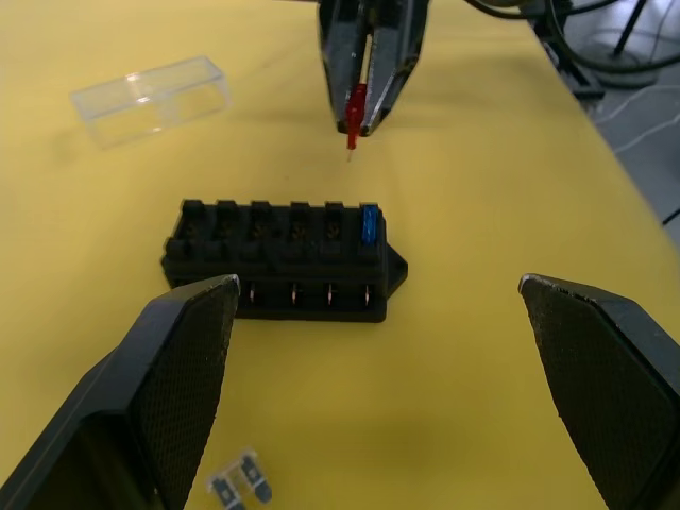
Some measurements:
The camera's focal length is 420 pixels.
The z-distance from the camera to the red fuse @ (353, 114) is 16.4 cm.
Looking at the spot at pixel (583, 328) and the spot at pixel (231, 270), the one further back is the spot at pixel (231, 270).
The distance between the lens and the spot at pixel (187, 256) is 16.0 cm.
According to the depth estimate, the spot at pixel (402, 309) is 16.8 cm from the camera.
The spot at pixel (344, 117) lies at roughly 16.8 cm from the camera.
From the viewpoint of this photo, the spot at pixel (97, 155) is 23.8 cm away.
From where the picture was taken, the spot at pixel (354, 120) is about 16.6 cm away.
